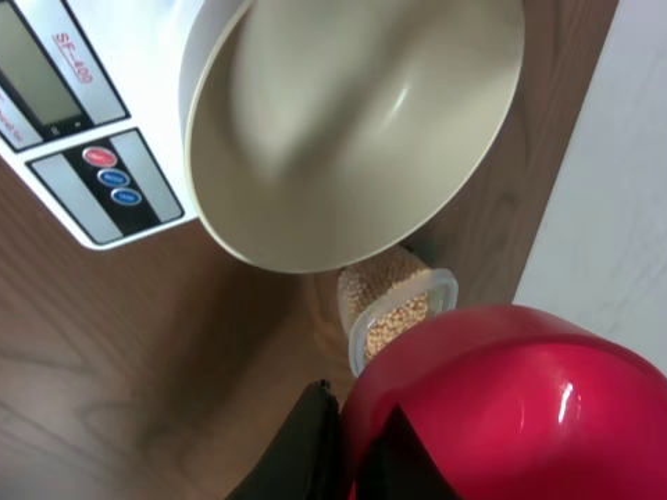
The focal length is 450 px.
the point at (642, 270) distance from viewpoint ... 488 mm
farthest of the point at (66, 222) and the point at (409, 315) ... the point at (409, 315)
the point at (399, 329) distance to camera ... 468 mm
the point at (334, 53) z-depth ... 237 mm
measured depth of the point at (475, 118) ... 237 mm
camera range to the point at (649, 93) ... 386 mm
